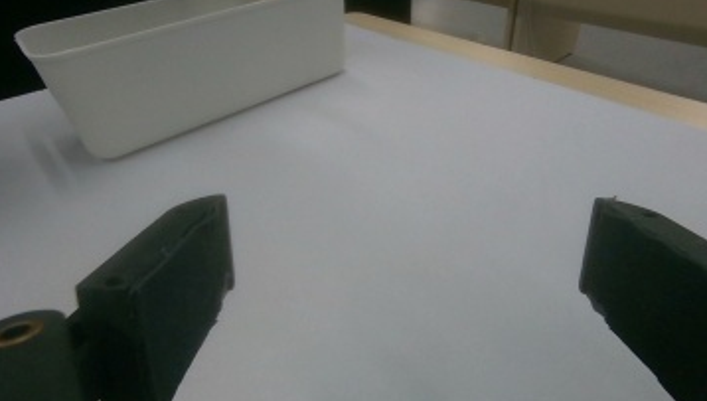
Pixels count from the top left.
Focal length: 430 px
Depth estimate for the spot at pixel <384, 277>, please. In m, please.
0.246
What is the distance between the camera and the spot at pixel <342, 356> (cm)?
21.1
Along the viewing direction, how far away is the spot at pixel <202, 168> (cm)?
34.6
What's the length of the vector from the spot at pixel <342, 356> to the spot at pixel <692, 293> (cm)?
16.5
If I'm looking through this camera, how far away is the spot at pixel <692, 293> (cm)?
7.0
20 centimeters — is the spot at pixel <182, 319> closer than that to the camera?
yes
